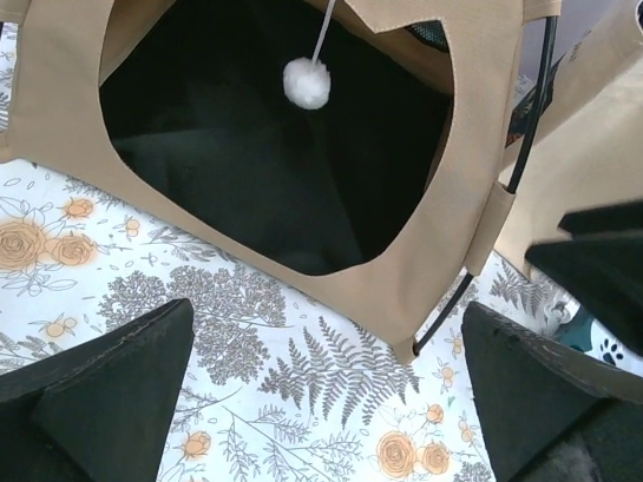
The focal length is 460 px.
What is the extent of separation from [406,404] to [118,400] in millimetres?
369

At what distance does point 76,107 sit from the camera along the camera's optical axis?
33.1 cm

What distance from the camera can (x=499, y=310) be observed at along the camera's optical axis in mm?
512

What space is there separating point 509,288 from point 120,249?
41.7 centimetres

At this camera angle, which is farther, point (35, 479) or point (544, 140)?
point (544, 140)

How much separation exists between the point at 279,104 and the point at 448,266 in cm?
27.6

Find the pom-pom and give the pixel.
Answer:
(306, 83)

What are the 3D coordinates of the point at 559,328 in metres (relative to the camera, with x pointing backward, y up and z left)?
(-0.522, -0.101, -0.276)

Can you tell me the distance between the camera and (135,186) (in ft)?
1.261

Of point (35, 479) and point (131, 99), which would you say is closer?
point (35, 479)

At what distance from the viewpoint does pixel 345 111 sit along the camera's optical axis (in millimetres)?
540

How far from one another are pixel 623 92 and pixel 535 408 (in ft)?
1.286

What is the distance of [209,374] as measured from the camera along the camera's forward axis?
377mm

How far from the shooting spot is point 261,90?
0.506 m

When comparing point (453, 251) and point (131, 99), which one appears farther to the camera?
point (131, 99)

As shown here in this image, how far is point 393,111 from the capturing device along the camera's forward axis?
569mm

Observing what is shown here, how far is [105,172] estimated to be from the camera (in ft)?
1.221

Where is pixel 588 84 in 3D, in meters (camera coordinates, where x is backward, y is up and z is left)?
(-0.388, 0.134, -0.228)
